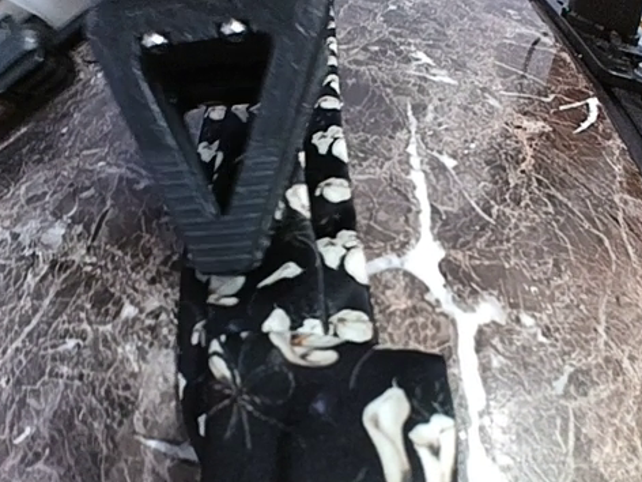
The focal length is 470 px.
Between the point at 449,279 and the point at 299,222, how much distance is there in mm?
51

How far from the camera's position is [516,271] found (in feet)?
0.482

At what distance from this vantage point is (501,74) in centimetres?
25.0

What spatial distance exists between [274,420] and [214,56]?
0.316ft

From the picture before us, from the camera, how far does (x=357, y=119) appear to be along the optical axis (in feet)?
0.679

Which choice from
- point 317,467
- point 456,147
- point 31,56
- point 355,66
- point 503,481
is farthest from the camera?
point 355,66

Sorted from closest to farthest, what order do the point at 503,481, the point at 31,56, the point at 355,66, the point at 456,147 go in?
the point at 503,481, the point at 31,56, the point at 456,147, the point at 355,66

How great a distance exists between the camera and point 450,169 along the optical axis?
0.183 meters

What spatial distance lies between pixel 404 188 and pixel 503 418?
0.093 meters

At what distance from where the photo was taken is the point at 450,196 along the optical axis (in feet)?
0.563

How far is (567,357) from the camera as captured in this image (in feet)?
0.406

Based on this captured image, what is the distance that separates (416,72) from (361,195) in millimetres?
112

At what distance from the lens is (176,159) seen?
4.62 inches

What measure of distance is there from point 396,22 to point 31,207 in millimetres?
259

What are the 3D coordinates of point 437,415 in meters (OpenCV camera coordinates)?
(0.018, 0.027, 0.067)

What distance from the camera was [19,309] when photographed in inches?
5.14

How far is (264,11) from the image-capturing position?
0.112 metres

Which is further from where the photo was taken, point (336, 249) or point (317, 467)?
point (336, 249)

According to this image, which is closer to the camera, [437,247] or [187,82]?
[187,82]

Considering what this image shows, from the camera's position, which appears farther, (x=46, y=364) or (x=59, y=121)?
(x=59, y=121)

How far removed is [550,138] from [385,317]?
0.137 metres

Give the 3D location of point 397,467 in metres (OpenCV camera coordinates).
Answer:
(0.011, 0.032, 0.060)

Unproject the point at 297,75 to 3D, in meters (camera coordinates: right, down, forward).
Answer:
(-0.006, -0.042, 0.113)
